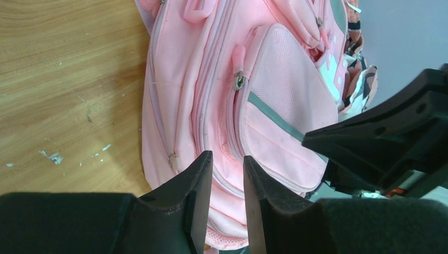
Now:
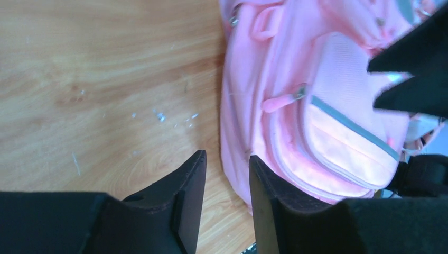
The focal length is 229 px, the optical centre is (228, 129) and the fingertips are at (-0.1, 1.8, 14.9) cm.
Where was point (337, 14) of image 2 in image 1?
[279, 3]
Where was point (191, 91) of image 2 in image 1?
[97, 118]
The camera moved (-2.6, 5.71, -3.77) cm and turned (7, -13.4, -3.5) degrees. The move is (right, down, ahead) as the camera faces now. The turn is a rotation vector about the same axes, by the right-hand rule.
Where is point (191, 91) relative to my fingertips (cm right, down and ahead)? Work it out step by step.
Same point in image 1: (97, 118)
Lens distortion: small
Without the rotation = (97, 118) rotated by (-7, 13.4, 3.5) degrees = (161, 140)
Shift in y = 140 - 91 = 49 px
Pixels from centre = 140 - 129 = 11 px
Depth = (focal length * move down - pixels from centre * move ahead) / shift = (229 * 5.71 - 11 * (-3.77)) / 49 = (1307.59 - (-41.47)) / 49 = 1349.06 / 49 = 27.5 cm
Right of the camera = (x - centre x) * depth / focal length = (191 - 228) * 27.5 / 229 = -4.4 cm
Down from the camera = (y - centre y) * depth / focal length = (91 - 129) * 27.5 / 229 = -4.6 cm
From the fingertips = (right, down, depth) - fingertips = (-4.4, -4.6, 27.5) - (-0.1, 1.8, 14.9) = (-4.3, -6.4, 12.6) cm
Between the fingers? no
